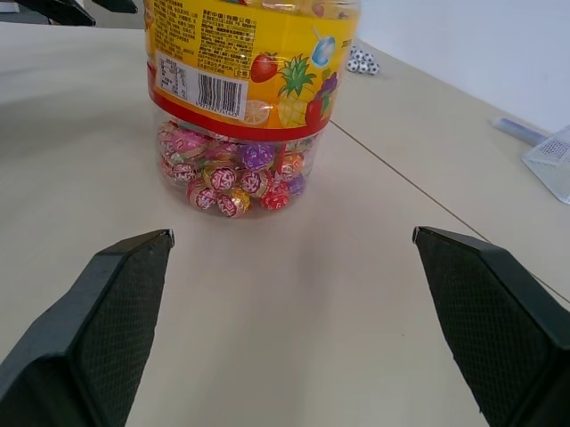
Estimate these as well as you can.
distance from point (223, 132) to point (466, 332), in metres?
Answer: Approx. 0.178 metres
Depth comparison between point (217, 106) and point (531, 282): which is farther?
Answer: Point (217, 106)
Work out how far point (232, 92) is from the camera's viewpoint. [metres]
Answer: Approx. 0.200 metres
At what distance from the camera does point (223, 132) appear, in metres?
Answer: Approx. 0.217 metres
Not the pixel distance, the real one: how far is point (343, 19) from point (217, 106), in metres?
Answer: Approx. 0.087 metres
